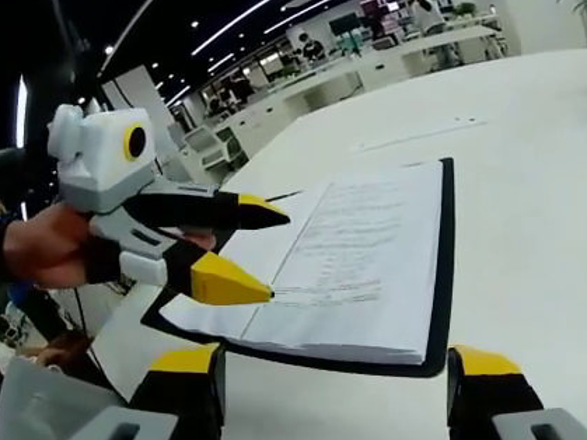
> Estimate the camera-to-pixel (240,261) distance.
43.9 cm.
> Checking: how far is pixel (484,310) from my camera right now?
18.6 cm.
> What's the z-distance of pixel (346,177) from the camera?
48.2 cm.
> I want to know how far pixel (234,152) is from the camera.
338.4 cm.
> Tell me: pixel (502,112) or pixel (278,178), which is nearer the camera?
Pixel (502,112).
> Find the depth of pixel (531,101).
40.0 cm.
